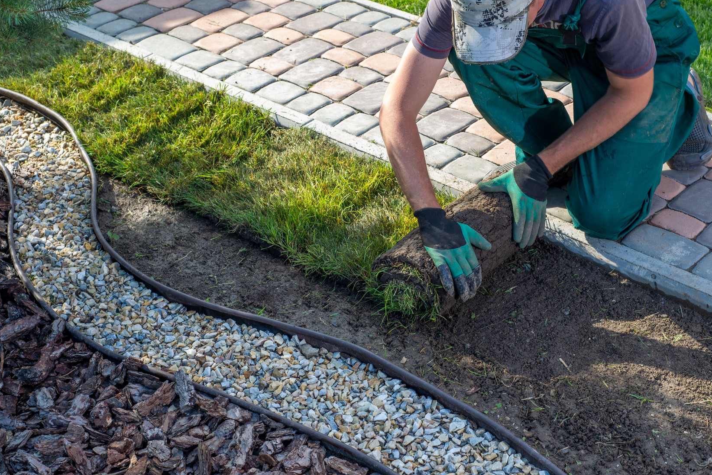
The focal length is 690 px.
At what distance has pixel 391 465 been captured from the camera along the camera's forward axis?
2634mm

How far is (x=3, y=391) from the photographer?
2.88 m

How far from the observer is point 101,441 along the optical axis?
2.67 m

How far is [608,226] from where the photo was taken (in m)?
3.54

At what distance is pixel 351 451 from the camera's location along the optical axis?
2606 millimetres

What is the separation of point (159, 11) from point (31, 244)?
308 centimetres

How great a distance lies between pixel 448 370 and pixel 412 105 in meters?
1.32

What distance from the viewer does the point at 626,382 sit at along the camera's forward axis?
2985 millimetres

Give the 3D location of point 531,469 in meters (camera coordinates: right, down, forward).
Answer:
(0.67, 0.88, 2.60)

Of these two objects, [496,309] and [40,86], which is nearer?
[496,309]

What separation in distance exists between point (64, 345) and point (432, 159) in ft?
7.70

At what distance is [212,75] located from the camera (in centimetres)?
520

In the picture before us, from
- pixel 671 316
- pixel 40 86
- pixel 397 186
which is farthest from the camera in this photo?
pixel 40 86

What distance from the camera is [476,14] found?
109 inches

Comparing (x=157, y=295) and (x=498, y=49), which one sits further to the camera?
(x=157, y=295)

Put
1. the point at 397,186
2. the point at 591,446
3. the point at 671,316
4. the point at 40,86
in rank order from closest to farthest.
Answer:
the point at 591,446 < the point at 671,316 < the point at 397,186 < the point at 40,86

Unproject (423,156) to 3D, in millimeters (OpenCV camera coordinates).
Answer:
(342, -410, 3477)

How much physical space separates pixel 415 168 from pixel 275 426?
1.45m

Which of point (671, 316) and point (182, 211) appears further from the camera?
point (182, 211)

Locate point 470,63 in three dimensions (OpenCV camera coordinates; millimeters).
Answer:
(483, -732, 2872)

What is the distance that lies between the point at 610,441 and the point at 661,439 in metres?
0.20

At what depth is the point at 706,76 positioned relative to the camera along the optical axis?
4807 mm

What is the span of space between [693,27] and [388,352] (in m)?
2.21
